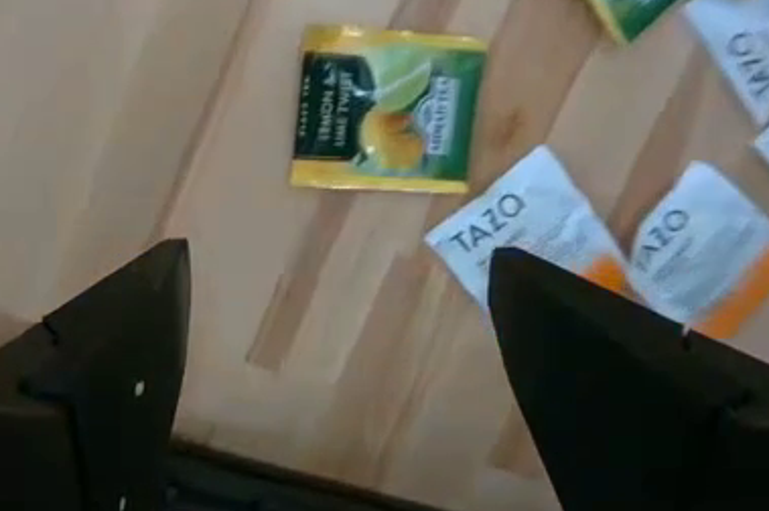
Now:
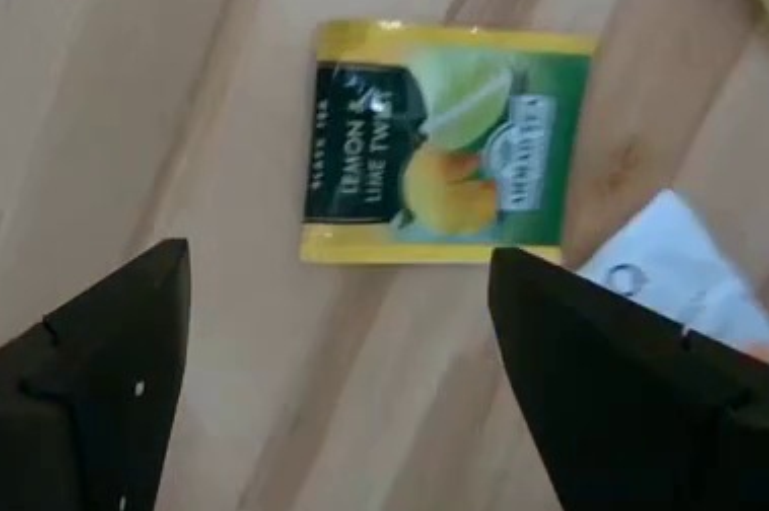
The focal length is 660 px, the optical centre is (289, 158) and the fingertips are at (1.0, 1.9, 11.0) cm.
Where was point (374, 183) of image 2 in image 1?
[340, 133]
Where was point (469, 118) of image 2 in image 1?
[404, 91]
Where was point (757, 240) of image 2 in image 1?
[603, 180]
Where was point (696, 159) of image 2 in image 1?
[561, 124]
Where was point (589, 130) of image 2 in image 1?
[486, 102]
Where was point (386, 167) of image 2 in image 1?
[348, 122]
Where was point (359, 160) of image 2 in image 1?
[330, 117]
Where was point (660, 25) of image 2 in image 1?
[532, 33]
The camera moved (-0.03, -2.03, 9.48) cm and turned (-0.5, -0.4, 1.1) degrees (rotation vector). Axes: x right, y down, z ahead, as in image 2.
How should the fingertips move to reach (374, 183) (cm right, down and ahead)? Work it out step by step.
Match in image 1: (340, 133)
Lens distortion: small
Without the rotation = (340, 133) rotated by (0.5, 0.4, -1.1) degrees = (344, 126)
Disparity in y = 126 - 183 = -57 px
Pixels from centre = 126 - 158 = -32 px
Depth = (focal length * move down - pixels from centre * move ahead) / disparity = (660 * (-2.03) - (-32) * 9.48) / (-57) = (-1339.8 - (-303.36)) / (-57) = -1036.44 / (-57) = 18.2 cm
Right of the camera = (x - centre x) * depth / focal length = (374 - 289) * 18.2 / 660 = 2.3 cm
Down from the camera = (y - centre y) * depth / focal length = (183 - 158) * 18.2 / 660 = 0.7 cm
From the fingertips = (right, down, depth) - fingertips = (2.3, 0.7, 18.2) - (1.0, 1.9, 11.0) = (1.3, -1.2, 7.2) cm
Between the fingers? no
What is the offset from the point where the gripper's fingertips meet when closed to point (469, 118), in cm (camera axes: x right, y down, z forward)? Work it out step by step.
Match in image 1: (404, 91)
Lens distortion: small
Without the rotation = (404, 91) rotated by (0.5, 0.4, -1.1) degrees = (407, 83)
Disparity in x = 407 - 469 = -62 px
Pixels from centre = 407 - 289 = 118 px
Depth = (focal length * move right - pixels from centre * move ahead) / disparity = (660 * (-0.03) - 118 * 9.48) / (-62) = (-19.8 - 1118.64) / (-62) = -1138.44 / (-62) = 18.4 cm
Right of the camera = (x - centre x) * depth / focal length = (469 - 289) * 18.4 / 660 = 5.0 cm
Down from the camera = (y - centre y) * depth / focal length = (118 - 158) * 18.4 / 660 = -1.1 cm
From the fingertips = (right, down, depth) - fingertips = (5.0, -1.1, 18.4) - (1.0, 1.9, 11.0) = (4.0, -3.0, 7.4) cm
Between the fingers? no
